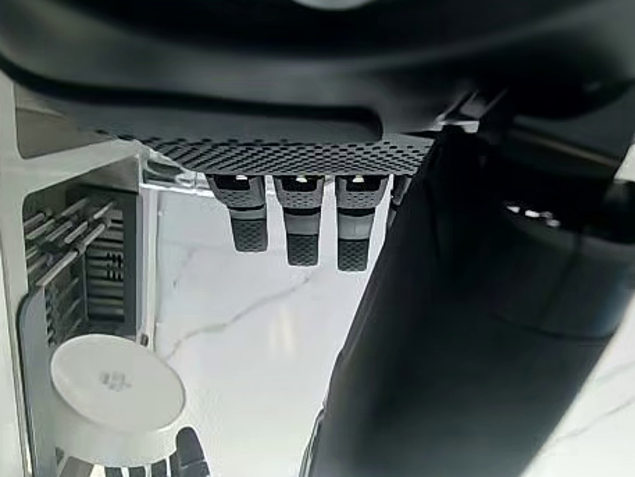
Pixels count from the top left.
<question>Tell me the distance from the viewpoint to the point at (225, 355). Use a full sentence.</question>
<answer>The range from the camera to the point at (225, 355) is 80.2 cm.</answer>
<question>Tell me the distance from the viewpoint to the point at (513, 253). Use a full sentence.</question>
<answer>The range from the camera to the point at (513, 253) is 5.4 cm.</answer>
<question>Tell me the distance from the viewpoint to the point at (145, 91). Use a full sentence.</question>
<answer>The range from the camera to the point at (145, 91) is 6.1 cm.</answer>
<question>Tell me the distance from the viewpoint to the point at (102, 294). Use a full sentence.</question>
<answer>The range from the camera to the point at (102, 294) is 57.1 cm.</answer>
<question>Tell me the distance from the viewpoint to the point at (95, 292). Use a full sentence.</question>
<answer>The range from the camera to the point at (95, 292) is 56.7 cm.</answer>
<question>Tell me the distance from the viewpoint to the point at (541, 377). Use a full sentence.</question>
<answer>The range from the camera to the point at (541, 377) is 6.0 cm.</answer>
